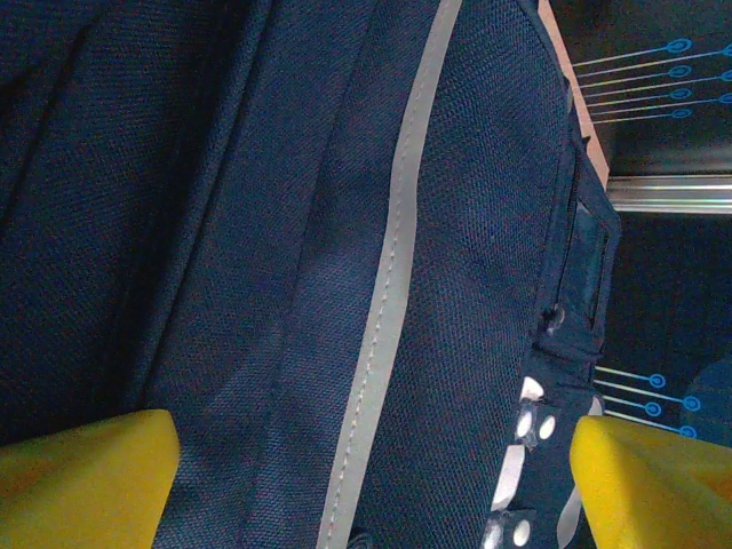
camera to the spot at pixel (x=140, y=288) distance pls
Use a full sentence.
The spot at pixel (x=140, y=288) lies at roughly 3.7in from the camera.

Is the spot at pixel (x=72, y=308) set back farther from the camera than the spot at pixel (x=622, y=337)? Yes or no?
No.

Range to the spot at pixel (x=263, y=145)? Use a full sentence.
The camera sees the spot at pixel (x=263, y=145) at a depth of 4.0in.

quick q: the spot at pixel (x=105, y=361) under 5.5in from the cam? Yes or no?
Yes.

